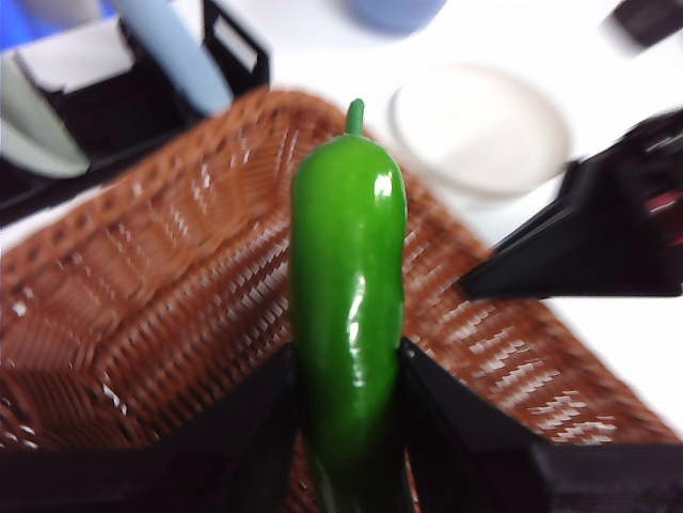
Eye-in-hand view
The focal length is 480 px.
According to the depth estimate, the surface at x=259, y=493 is 4 in from the camera.
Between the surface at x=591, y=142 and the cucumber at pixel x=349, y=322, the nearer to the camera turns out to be the cucumber at pixel x=349, y=322.
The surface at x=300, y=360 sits 4 in from the camera.
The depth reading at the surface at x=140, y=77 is 20 in.
